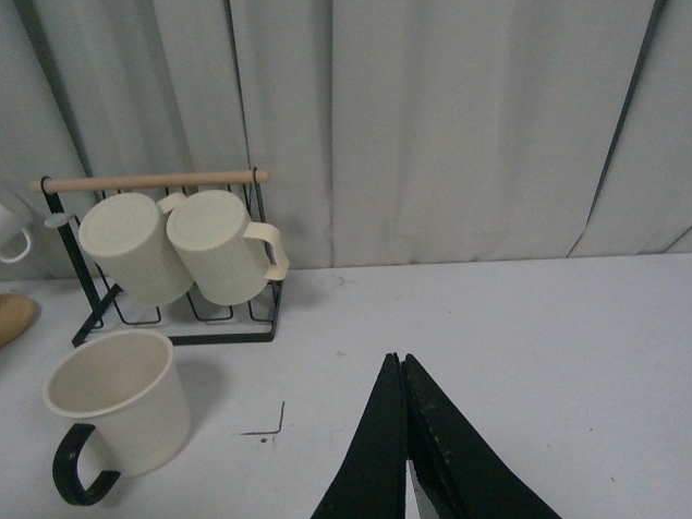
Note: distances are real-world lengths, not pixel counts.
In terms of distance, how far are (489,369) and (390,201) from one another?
0.755ft

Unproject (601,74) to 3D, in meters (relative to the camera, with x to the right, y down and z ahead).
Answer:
(0.270, -0.196, 0.457)

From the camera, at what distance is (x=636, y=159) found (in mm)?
516

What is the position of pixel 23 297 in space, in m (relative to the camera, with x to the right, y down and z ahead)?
(-0.421, 0.049, 0.561)

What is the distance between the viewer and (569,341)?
1.571 feet

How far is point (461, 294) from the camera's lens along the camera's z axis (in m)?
0.559

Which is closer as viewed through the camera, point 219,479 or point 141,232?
point 219,479

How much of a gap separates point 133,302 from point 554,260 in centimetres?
57.4

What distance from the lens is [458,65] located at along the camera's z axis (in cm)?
45.0

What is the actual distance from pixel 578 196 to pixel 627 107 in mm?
113

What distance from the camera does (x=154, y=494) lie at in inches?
13.37

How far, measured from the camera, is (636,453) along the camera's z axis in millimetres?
359

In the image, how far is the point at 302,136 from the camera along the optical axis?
19.20 inches

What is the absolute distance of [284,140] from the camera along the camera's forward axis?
19.18 inches

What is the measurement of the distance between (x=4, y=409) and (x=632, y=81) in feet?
2.408

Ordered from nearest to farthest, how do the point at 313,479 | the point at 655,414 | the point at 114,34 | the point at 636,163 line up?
the point at 313,479, the point at 655,414, the point at 114,34, the point at 636,163

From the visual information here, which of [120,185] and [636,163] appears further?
[636,163]

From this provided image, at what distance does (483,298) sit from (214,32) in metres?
0.424

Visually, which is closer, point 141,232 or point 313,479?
point 313,479

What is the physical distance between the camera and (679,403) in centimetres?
40.2

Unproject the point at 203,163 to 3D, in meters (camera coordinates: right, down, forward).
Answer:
(-0.162, -0.109, 0.493)

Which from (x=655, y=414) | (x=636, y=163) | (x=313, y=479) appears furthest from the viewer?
(x=636, y=163)

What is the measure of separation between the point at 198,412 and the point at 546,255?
49.6cm
